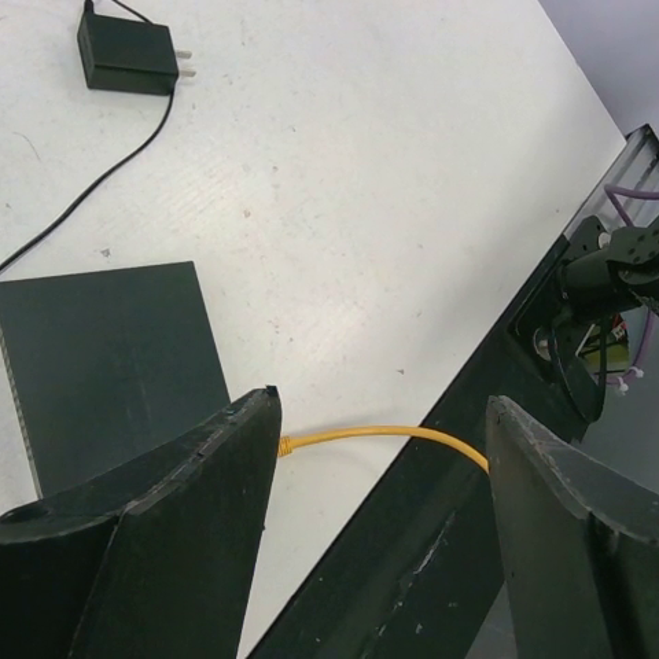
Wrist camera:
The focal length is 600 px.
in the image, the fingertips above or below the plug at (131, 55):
Below
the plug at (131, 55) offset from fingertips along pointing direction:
0.261 m
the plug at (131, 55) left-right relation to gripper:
Left
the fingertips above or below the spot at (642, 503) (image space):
Above
